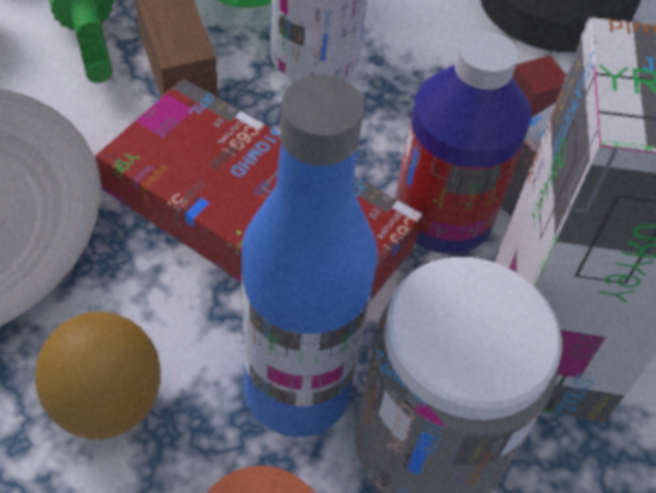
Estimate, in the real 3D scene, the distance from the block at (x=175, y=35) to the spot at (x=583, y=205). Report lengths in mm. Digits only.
340

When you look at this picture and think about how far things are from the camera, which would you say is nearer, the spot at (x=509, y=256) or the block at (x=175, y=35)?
spot at (x=509, y=256)

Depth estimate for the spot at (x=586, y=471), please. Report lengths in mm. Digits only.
503

